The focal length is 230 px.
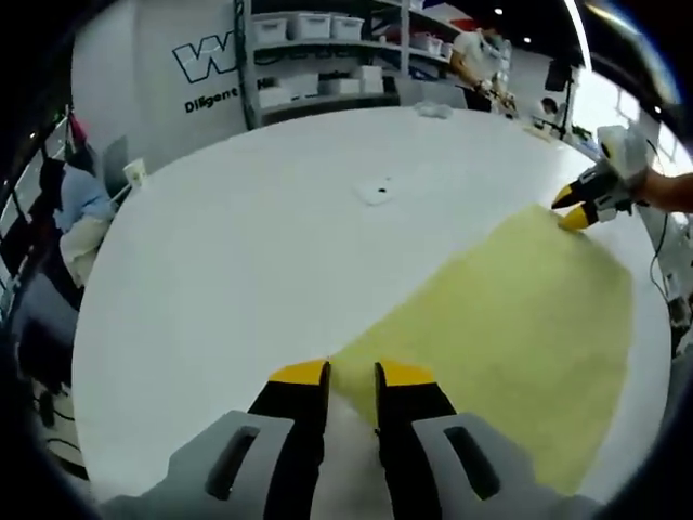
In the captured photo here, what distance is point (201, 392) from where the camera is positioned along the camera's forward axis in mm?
112

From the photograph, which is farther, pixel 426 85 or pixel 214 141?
pixel 214 141

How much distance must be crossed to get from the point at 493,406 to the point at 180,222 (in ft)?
1.270

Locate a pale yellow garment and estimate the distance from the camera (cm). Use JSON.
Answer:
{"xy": [509, 325], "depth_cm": 13.6}

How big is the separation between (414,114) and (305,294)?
827 mm

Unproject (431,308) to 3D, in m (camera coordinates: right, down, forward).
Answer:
(0.057, 0.034, 0.154)

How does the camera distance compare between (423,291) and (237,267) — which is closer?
(423,291)

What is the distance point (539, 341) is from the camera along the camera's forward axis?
12.2cm

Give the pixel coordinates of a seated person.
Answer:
[81, 206]

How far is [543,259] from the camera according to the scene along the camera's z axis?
181 mm

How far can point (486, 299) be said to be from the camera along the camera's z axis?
0.154 m

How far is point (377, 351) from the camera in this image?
0.440 feet

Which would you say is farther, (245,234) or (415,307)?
(245,234)

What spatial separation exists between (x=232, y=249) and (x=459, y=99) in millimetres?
1534

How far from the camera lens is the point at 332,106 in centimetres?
211.2

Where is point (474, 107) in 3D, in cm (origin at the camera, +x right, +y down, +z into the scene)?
(83.9, -102.8, 114.1)

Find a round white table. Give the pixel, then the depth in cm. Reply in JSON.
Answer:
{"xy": [238, 282], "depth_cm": 18.0}

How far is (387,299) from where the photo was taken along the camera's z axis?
0.541 feet

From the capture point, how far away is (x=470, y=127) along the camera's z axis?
627 millimetres

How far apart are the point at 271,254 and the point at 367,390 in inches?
5.66
